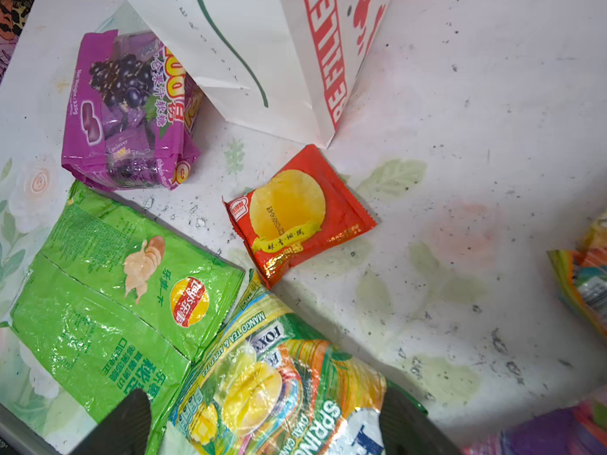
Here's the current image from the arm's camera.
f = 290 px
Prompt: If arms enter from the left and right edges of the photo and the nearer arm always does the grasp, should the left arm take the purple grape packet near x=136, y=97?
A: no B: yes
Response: B

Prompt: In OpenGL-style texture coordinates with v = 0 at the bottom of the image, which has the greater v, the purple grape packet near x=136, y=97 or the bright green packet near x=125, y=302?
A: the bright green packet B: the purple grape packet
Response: B

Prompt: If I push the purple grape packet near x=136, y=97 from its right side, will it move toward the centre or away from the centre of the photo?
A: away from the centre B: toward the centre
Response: A

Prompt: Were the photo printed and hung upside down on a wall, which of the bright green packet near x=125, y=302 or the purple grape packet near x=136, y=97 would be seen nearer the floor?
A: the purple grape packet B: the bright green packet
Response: A

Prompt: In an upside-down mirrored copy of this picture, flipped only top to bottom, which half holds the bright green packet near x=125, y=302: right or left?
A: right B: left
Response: B

